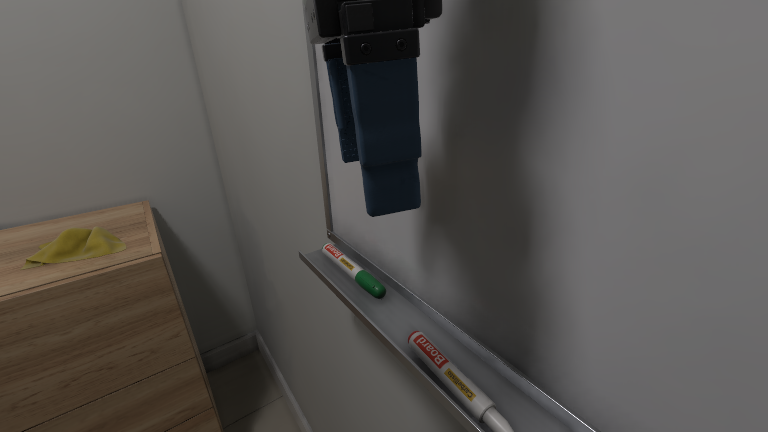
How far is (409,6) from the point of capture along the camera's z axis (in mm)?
139

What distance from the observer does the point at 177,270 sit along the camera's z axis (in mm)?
1281

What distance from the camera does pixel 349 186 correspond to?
0.44 metres

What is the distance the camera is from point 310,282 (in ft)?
2.37

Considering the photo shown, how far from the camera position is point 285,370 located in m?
1.25

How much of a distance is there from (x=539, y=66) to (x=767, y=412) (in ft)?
0.67

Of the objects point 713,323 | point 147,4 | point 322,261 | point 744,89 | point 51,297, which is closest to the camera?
point 744,89

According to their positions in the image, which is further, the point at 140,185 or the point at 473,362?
the point at 140,185

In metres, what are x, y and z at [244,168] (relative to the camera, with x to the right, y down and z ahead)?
(-0.381, -0.130, 0.940)

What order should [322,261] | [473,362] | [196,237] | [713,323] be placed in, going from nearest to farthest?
[713,323] < [473,362] < [322,261] < [196,237]

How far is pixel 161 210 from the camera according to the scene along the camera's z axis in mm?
1187

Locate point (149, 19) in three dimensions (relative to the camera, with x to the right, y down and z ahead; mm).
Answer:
(-689, -577, 1010)

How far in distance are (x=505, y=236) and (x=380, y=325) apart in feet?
0.54

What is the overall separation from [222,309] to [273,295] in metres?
0.51

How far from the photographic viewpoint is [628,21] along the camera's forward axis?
0.534 feet

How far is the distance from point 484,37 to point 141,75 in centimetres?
118.1

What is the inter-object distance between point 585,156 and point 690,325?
0.330ft

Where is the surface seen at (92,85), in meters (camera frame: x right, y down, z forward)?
(-0.834, -0.373, 0.984)

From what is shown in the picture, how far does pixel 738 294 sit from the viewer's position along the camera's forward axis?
15.6 centimetres

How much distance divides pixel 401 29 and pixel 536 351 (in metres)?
0.24

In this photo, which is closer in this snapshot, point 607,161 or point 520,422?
point 607,161

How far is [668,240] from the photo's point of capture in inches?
6.80

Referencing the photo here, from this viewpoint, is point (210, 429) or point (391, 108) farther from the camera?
point (210, 429)
